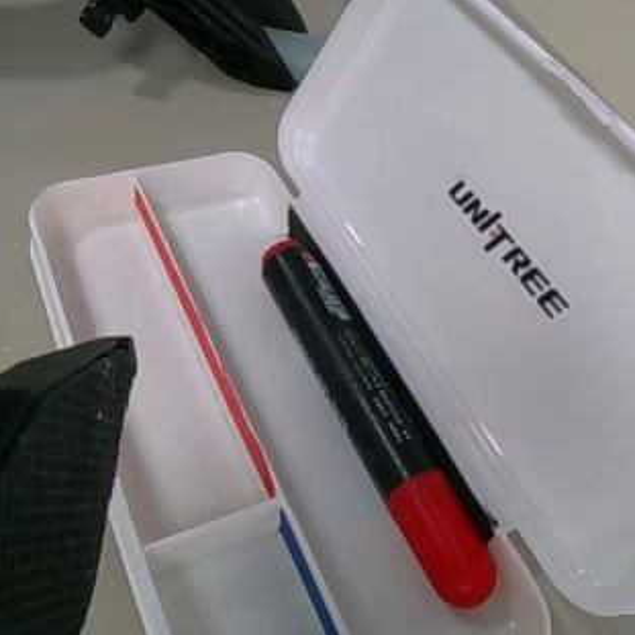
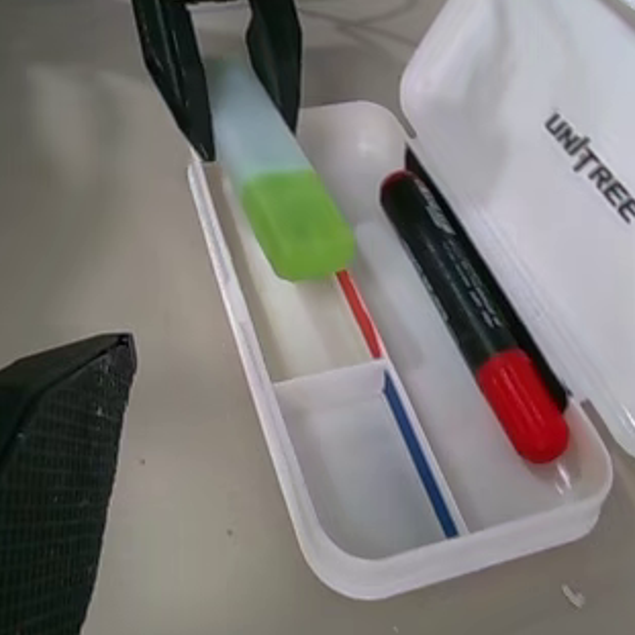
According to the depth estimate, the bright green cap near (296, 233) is 26 cm from the camera.
